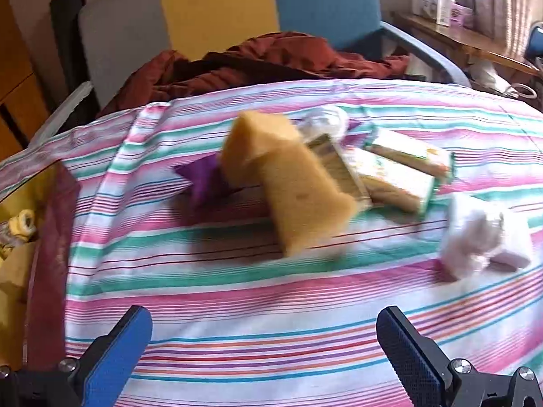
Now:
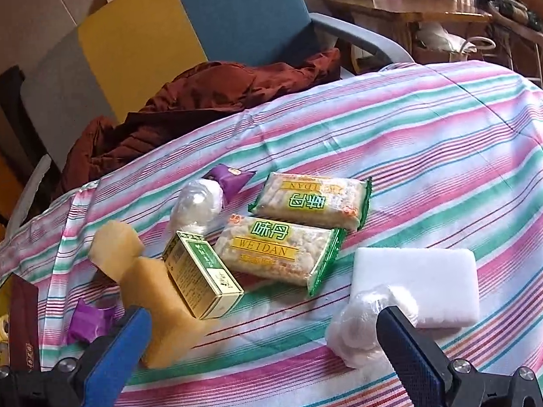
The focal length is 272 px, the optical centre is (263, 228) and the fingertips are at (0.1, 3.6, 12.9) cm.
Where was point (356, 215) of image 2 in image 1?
[447, 173]
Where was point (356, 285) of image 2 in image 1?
[456, 215]
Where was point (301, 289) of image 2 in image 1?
[409, 215]
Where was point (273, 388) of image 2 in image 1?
[393, 289]
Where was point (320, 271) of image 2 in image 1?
[426, 202]
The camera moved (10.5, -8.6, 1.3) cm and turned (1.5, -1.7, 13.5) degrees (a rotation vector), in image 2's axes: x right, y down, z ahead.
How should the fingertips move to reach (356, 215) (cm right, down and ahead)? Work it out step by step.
Match in image 1: (447, 173)
Lens distortion: too large to triangulate
Depth by eye ≈ 21.2 cm
Right of the camera ≈ 7.6 cm
Down from the camera ≈ -1.0 cm
Offset = (right, down, depth) - fingertips = (7.6, -1.0, 21.2) - (0.1, 3.6, 12.9) = (7.5, -4.6, 8.3) cm
Between the fingers? no
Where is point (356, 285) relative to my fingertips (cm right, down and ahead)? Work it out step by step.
Match in image 1: (456, 215)
Lens distortion: too large to triangulate
Depth by eye ≈ 17.7 cm
Right of the camera ≈ 6.4 cm
Down from the camera ≈ 3.9 cm
Offset = (right, down, depth) - fingertips = (6.4, 3.9, 17.7) - (0.1, 3.6, 12.9) = (6.3, 0.3, 4.8) cm
Between the fingers? no
